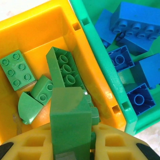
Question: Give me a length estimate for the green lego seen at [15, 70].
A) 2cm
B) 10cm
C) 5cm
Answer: C) 5cm

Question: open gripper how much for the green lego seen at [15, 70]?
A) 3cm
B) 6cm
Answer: A) 3cm

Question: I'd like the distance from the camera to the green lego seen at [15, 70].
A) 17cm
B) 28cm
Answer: A) 17cm

